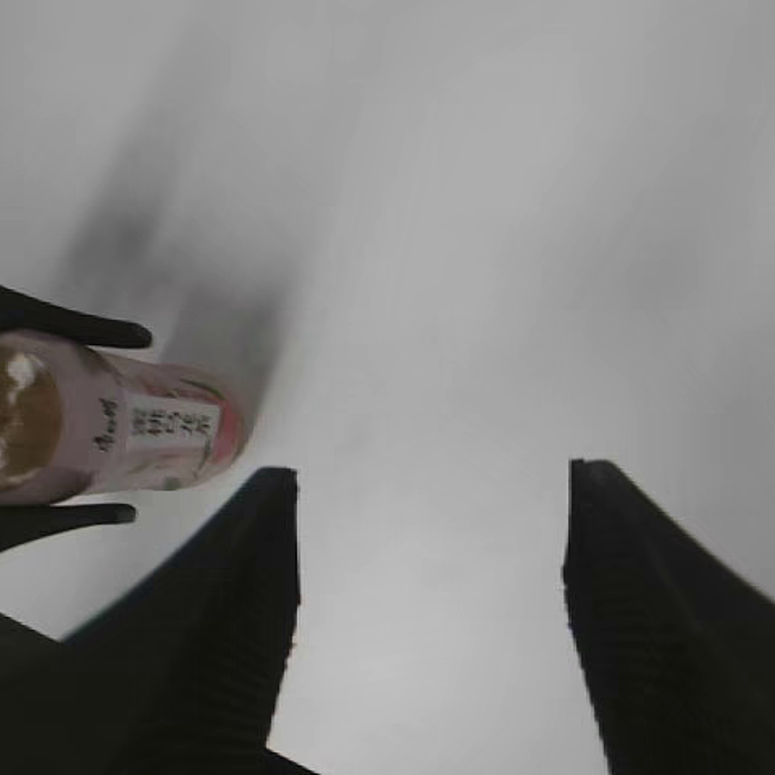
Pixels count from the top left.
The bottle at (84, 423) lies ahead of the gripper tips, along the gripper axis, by 15.0 cm.
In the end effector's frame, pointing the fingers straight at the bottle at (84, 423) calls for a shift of 12.0 cm left and 6.4 cm down.
